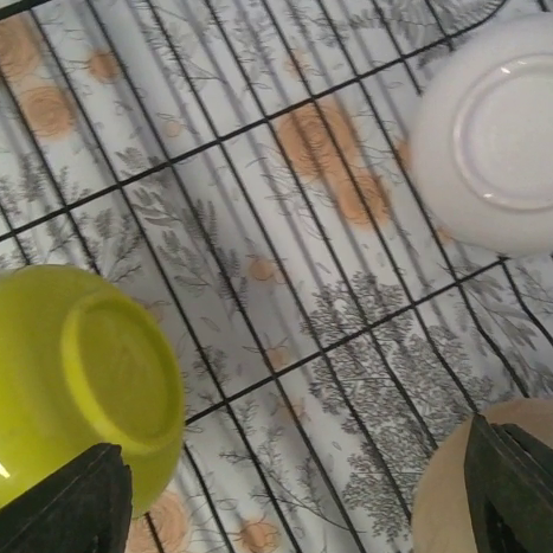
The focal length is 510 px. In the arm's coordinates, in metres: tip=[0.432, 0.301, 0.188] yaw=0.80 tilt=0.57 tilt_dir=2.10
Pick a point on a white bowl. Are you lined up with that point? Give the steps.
White bowl: pixel (542, 129)
Where the gripper would land: (247, 392)
Offset right in the picture ≈ 0.111 m
Offset up in the picture ≈ 0.107 m
Picture right, in the arm's axes = (cos(yaw), sin(yaw)) = (cos(0.80), sin(0.80)) = (0.697, 0.717)
Picture up, in the arm's axes = (-sin(yaw), cos(yaw)) = (-0.717, 0.697)
Move = offset right × picture right + offset up × picture up = 0.111 × (0.697, 0.717) + 0.107 × (-0.717, 0.697) = (0.001, 0.154) m
Goal = tip + move = (0.432, 0.301) + (0.001, 0.154) = (0.433, 0.455) m
Length of the move = √(0.001² + 0.154²) = 0.154 m
Lined up (within 0.02 m)? 0.154 ≥ 0.02, so no
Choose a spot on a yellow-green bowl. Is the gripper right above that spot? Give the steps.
Yellow-green bowl: pixel (23, 370)
Where the gripper would land: (247, 392)
Offset right in the picture ≈ -0.070 m
Offset up in the picture ≈ 0.016 m
Picture right, in the arm's axes = (cos(yaw), sin(yaw)) = (cos(0.80), sin(0.80)) = (0.697, 0.717)
Picture up, in the arm's axes = (-sin(yaw), cos(yaw)) = (-0.717, 0.697)
Move = offset right × picture right + offset up × picture up = -0.070 × (0.697, 0.717) + 0.016 × (-0.717, 0.697) = (-0.060, -0.039) m
Goal = tip + move = (0.432, 0.301) + (-0.060, -0.039) = (0.372, 0.262) m
Length of the move = √((-0.060)² + (-0.039)²) = 0.072 m
Lined up (within 0.02 m)? 0.072 ≥ 0.02, so no
